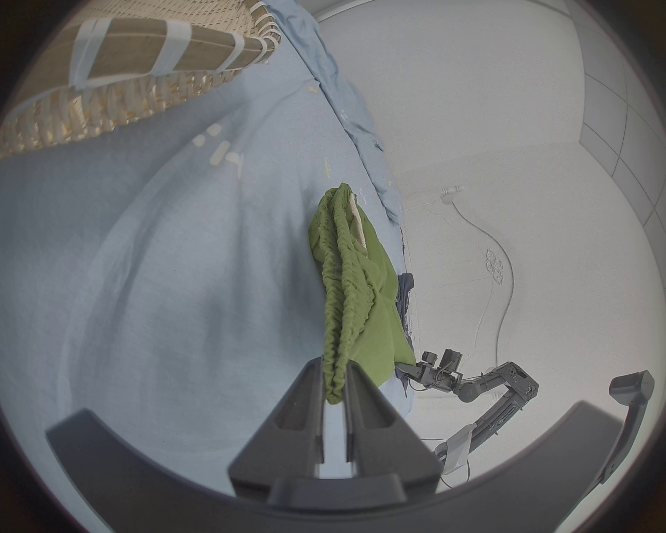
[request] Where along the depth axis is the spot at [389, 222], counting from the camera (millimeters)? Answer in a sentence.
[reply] From where the picture was taken, the spot at [389, 222] is about 870 millimeters away.
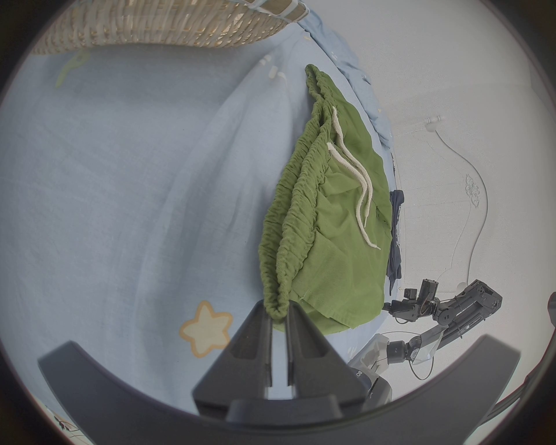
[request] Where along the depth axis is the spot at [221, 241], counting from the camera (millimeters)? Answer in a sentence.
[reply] From where the picture was taken, the spot at [221, 241] is about 90 millimeters away.
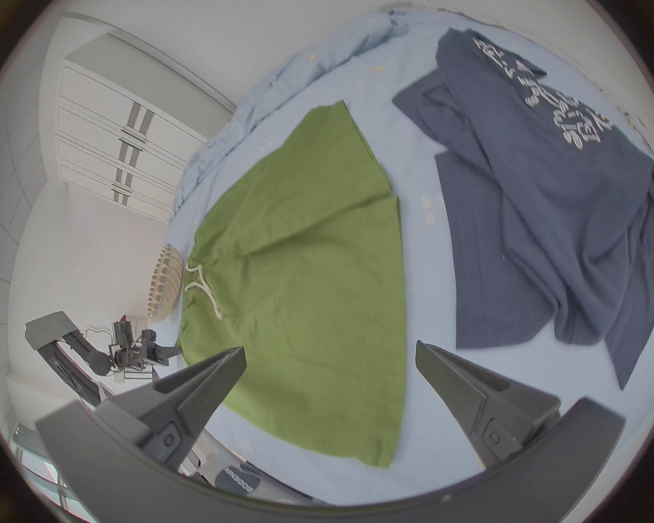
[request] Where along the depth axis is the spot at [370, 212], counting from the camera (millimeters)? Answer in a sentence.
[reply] From where the picture was taken, the spot at [370, 212] is about 180 millimeters away.
